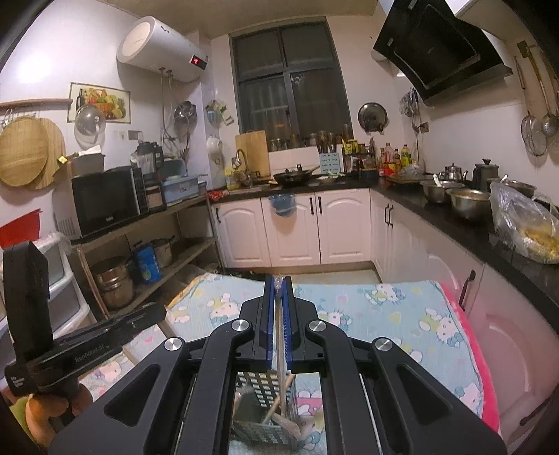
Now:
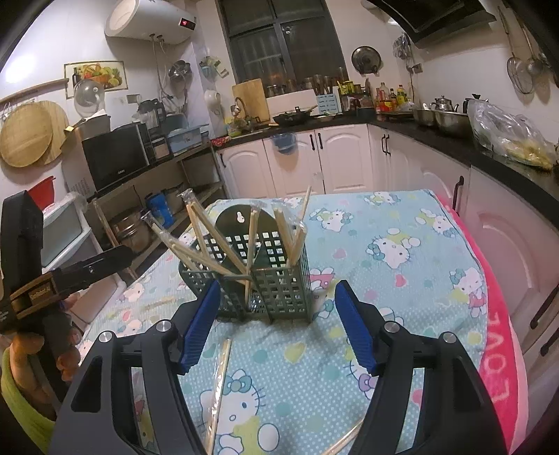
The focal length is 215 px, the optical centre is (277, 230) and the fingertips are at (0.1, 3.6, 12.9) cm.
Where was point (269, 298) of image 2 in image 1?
[251, 423]
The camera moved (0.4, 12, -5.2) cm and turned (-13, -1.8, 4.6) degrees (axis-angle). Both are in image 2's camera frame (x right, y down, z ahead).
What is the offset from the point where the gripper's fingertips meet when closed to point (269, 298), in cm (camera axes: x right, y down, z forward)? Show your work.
Same point in image 1: (251, 423)
Lens distortion: too large to triangulate
Depth ≈ 28.5 cm
Right of the camera ≈ -1.1 cm
Down from the camera ≈ 9.2 cm
Offset = (right, down, depth) - fingertips = (-1.1, 9.2, 28.5) - (0.1, 3.6, 12.9) = (-1.2, 5.6, 15.6) cm
If I closed now, would that point be between the fingertips? no
